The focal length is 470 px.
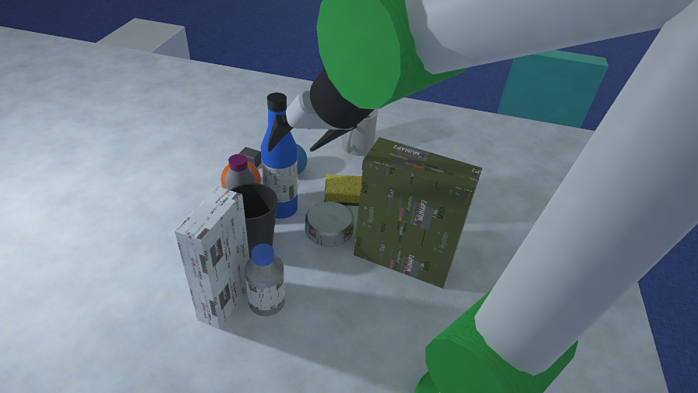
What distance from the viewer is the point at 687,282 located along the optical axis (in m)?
1.674

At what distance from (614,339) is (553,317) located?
1.439ft

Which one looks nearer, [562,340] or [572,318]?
[572,318]

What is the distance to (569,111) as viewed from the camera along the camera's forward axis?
7.527ft

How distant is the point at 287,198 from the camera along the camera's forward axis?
0.833 metres

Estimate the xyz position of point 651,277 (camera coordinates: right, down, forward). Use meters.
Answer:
(1.070, 0.288, 1.680)

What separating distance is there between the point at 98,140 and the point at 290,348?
643 mm

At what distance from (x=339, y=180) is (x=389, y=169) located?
0.838 feet

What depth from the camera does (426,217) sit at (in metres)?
0.688

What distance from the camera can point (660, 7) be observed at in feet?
0.789

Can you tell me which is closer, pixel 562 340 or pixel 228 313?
pixel 562 340

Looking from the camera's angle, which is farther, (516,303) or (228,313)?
(228,313)

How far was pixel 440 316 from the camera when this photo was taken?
725 mm

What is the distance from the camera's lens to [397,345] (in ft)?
2.244

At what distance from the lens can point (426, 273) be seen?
2.487ft

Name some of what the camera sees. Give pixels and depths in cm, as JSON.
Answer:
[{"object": "sponge", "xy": [343, 189], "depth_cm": 88.6}, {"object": "bottle", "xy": [265, 281], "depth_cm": 65.4}, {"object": "block", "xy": [252, 156], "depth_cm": 94.4}, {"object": "box", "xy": [215, 255], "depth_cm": 60.5}]

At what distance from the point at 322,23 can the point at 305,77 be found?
2259 millimetres

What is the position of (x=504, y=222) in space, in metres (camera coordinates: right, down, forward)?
(0.291, 0.049, 0.890)
